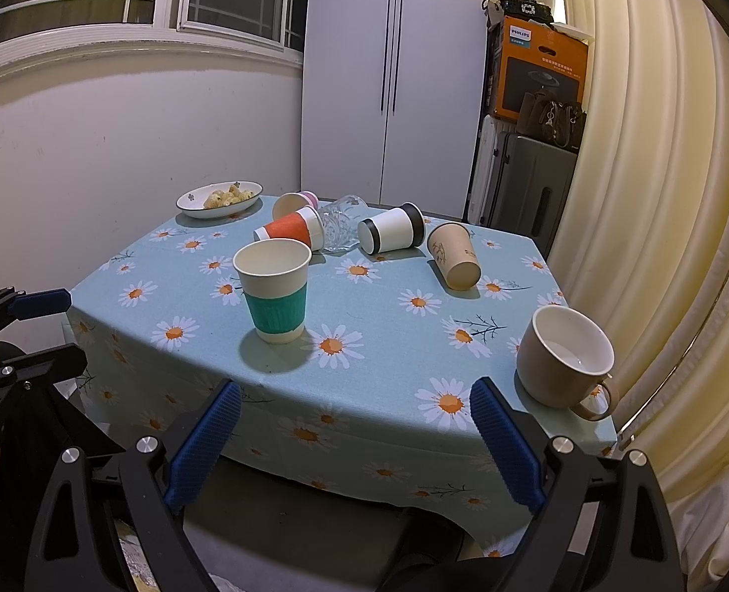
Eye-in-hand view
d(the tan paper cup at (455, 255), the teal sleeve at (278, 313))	24.3 centimeters.
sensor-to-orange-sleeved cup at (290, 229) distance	41.6 centimeters.
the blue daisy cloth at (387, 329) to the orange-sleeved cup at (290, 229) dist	19.9 centimeters.
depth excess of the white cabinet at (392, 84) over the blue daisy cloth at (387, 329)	101.9 centimeters.
